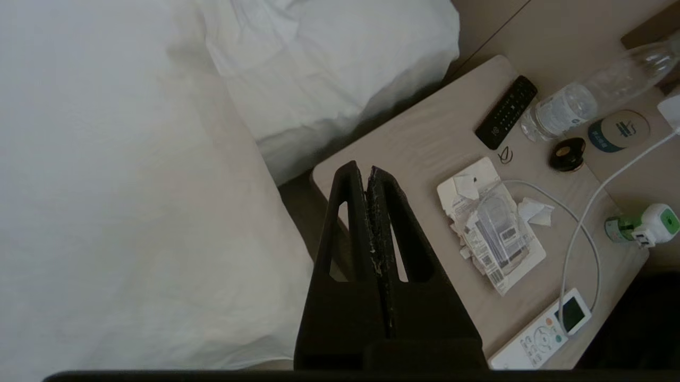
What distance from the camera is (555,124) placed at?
1.847 ft

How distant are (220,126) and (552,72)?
61.5cm

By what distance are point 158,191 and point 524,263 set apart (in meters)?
0.50

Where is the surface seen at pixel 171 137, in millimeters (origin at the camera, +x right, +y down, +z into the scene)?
(-137, -45, 273)

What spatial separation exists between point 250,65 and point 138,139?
18.6cm

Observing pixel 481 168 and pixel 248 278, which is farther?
pixel 481 168

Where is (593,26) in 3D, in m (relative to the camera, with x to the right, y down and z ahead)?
(0.402, -0.267, 0.534)

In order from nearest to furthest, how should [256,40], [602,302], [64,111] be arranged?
[64,111] < [256,40] < [602,302]

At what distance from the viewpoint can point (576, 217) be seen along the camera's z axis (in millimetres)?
594

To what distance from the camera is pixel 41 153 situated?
0.24 meters

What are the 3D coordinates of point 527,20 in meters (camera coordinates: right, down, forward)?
(0.334, -0.310, 0.601)

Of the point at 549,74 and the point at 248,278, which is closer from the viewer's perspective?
the point at 248,278

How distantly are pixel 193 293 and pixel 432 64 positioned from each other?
19.30 inches

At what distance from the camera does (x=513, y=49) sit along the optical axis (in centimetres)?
65.4

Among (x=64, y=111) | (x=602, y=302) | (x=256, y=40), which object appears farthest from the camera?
(x=602, y=302)

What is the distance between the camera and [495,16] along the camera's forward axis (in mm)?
639

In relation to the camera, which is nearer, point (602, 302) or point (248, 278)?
point (248, 278)

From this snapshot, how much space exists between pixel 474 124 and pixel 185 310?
1.709ft

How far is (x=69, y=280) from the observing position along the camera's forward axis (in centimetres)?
25.4

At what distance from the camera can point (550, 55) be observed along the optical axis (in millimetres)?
608

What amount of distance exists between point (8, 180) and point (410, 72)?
0.48 m

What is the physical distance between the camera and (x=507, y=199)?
0.52 meters

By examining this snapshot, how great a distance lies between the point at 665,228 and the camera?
542 mm
